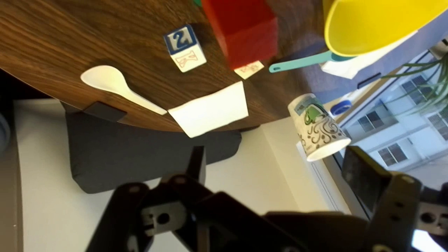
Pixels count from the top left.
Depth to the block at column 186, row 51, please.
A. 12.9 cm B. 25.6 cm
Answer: B. 25.6 cm
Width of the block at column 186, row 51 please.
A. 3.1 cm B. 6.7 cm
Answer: A. 3.1 cm
